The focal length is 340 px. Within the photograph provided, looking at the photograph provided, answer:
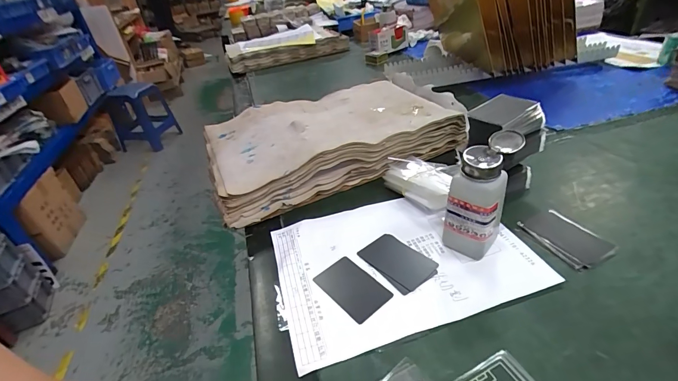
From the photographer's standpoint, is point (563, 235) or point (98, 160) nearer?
point (563, 235)

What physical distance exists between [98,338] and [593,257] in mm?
1535

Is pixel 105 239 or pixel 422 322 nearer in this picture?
pixel 422 322

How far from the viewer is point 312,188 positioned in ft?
1.683

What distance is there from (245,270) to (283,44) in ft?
3.050

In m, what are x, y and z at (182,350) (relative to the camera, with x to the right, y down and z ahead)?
(-0.545, 0.560, 1.191)

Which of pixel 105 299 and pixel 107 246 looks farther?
pixel 107 246

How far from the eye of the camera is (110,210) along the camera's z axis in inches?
73.99

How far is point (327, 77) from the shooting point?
109.8cm

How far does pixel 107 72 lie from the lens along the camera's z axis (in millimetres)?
2322

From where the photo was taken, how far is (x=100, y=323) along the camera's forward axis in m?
1.299

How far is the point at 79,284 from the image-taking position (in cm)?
146.8

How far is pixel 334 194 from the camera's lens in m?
0.537

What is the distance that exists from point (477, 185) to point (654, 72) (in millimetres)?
797

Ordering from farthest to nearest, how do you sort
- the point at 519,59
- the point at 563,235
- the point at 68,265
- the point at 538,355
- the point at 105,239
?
the point at 105,239 → the point at 68,265 → the point at 519,59 → the point at 563,235 → the point at 538,355

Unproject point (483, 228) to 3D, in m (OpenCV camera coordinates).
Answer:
(0.158, 0.042, 0.374)

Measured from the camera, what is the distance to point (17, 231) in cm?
131.3

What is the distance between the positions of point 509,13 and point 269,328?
76.0 cm

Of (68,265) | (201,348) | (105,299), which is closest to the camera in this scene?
(201,348)

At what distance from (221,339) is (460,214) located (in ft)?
3.690

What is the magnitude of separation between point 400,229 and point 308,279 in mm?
140

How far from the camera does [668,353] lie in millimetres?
298

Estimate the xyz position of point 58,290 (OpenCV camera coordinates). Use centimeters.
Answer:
(-117.0, 42.0, 142.3)
